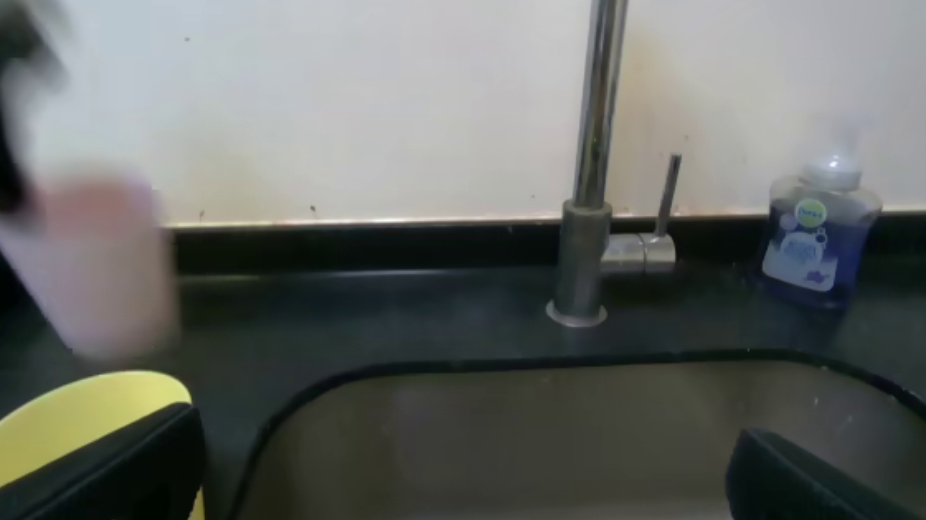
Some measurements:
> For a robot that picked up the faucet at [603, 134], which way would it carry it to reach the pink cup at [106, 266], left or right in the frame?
Left
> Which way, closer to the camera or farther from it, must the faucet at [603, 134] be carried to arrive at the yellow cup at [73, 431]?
Closer
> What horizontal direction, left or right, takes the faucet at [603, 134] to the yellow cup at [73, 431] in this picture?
Left
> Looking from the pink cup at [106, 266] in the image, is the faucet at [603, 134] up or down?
Up
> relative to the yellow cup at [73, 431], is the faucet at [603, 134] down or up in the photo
Up
